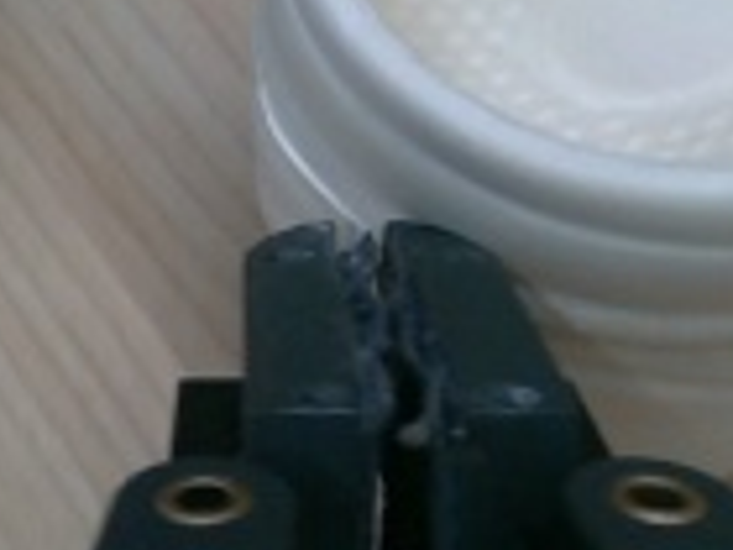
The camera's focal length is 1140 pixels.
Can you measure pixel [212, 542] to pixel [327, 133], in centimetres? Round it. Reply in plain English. The vector from pixel [212, 542] to pixel [327, 133] has a length of 6 cm.
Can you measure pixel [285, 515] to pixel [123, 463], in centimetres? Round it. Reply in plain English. The vector from pixel [285, 515] to pixel [123, 463] has a length of 8 cm.
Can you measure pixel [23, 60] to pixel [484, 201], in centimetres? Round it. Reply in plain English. The vector from pixel [23, 60] to pixel [484, 201] has a length of 11 cm.
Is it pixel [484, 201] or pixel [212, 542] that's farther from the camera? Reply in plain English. In this photo, of pixel [484, 201] and pixel [212, 542], the more distant one is pixel [484, 201].
